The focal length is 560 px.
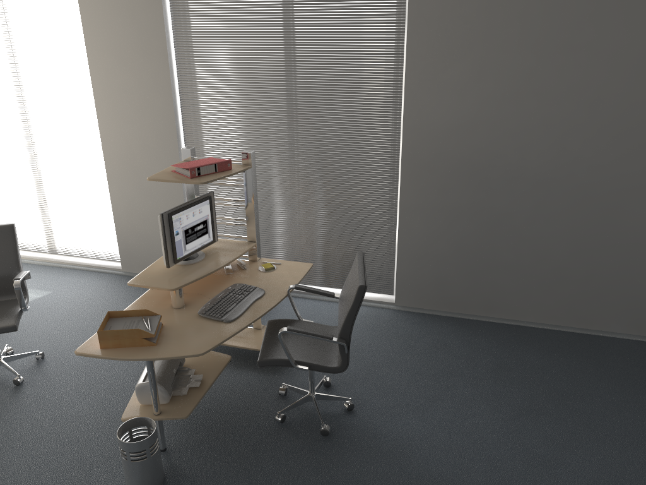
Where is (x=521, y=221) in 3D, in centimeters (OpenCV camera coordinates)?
(157, -16, 442)

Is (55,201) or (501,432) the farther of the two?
(55,201)

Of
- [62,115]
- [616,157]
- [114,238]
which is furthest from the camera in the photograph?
[114,238]

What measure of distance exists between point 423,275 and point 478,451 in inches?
68.7

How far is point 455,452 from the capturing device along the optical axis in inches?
133

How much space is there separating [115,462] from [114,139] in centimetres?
298

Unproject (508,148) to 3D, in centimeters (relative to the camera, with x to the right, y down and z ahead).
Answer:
(141, -71, 424)

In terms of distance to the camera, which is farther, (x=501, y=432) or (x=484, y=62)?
(x=484, y=62)

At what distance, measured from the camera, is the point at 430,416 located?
3.68 metres

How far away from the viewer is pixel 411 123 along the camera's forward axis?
4.37 m

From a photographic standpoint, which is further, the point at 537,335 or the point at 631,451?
the point at 537,335

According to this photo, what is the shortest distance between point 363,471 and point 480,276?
82.0 inches

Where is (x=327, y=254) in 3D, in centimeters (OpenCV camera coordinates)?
(4, 11, 508)

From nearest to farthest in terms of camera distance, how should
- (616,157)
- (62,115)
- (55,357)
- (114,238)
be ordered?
1. (616,157)
2. (55,357)
3. (62,115)
4. (114,238)

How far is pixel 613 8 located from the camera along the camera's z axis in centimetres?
373

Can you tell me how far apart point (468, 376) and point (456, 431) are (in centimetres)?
61

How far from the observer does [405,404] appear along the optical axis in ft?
12.5

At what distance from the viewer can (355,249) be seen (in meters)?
4.99

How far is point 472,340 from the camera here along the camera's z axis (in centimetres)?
452

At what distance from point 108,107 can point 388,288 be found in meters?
3.01

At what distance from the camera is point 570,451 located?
3.38 m

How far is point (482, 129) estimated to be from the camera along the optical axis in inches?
167

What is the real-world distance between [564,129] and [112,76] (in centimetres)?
377
